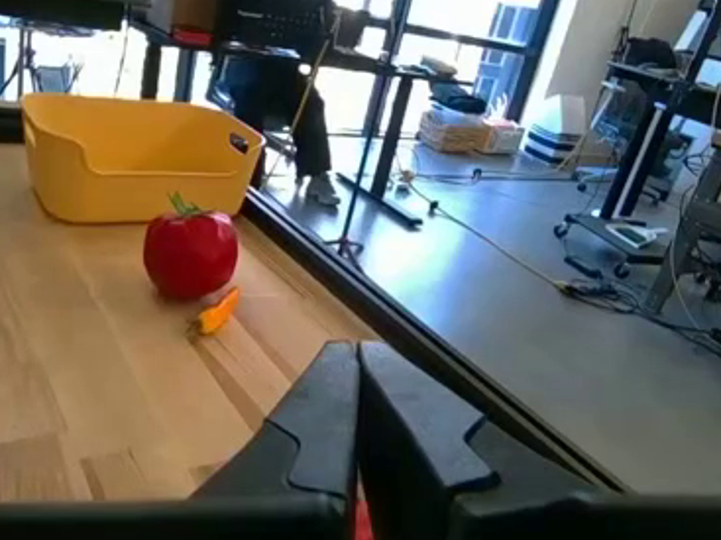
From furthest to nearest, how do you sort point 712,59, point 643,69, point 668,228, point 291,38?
point 668,228, point 643,69, point 712,59, point 291,38

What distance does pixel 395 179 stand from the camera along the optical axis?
4148mm

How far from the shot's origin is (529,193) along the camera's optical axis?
4671 mm

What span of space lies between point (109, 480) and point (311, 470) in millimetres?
262

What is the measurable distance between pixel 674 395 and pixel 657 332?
547 millimetres

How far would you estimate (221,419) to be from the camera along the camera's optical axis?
1.131ft

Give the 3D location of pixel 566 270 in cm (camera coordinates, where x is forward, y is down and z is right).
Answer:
(338.5, -0.3, 105.4)

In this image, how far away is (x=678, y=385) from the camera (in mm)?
2524

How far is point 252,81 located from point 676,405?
208.4cm

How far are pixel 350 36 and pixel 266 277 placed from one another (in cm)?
266.2

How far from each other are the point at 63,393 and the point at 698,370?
2.823 metres

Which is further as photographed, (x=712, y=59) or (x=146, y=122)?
(x=712, y=59)

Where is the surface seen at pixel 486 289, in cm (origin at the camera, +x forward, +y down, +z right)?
(291.1, 8.6, 55.5)

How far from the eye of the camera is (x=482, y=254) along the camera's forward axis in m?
3.321

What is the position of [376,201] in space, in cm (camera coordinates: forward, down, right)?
(361.5, -39.0, 8.2)

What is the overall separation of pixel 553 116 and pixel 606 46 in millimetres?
645

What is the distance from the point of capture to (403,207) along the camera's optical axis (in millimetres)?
3686

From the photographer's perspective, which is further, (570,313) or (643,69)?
(643,69)

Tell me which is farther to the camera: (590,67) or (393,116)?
(590,67)

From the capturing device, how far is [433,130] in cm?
503.0

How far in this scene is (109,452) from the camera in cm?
30.1

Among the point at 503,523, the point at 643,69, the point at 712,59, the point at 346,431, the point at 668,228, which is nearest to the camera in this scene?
the point at 503,523

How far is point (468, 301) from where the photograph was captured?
2.759 meters
